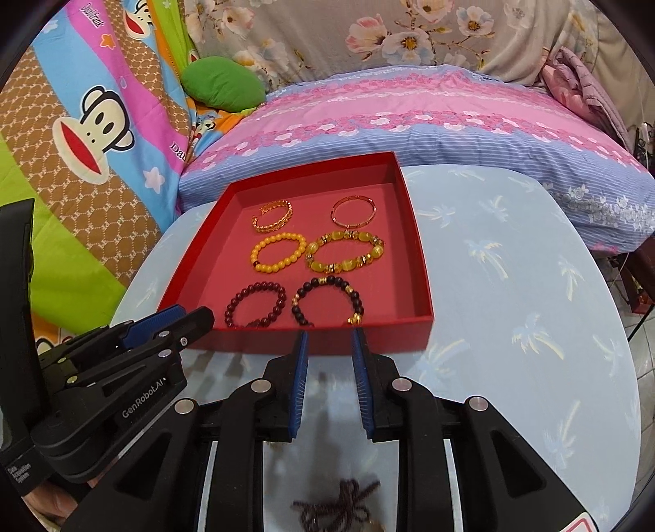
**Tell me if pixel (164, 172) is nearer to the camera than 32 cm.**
no

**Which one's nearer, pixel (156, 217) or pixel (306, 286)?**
pixel (306, 286)

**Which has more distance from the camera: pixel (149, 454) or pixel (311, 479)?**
pixel (311, 479)

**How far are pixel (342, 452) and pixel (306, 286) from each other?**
14.9 cm

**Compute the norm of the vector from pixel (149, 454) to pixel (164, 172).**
56.5 cm

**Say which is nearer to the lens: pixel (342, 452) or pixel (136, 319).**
pixel (342, 452)

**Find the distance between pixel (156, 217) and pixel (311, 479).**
50.1 cm

